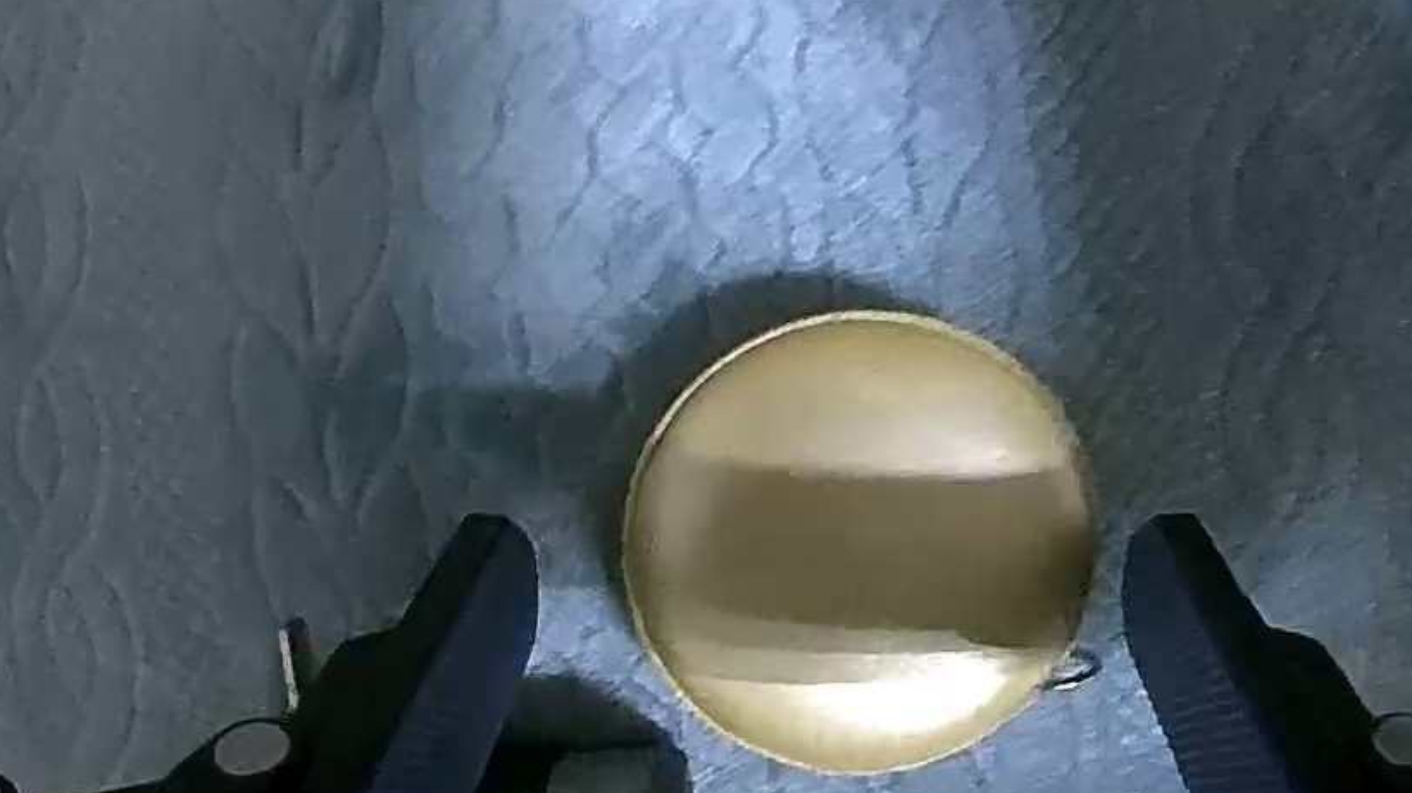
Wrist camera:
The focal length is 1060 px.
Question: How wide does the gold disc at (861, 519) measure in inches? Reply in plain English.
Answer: Around 2.1 inches across.

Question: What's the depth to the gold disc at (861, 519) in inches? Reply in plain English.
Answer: 4.6 inches from the camera.

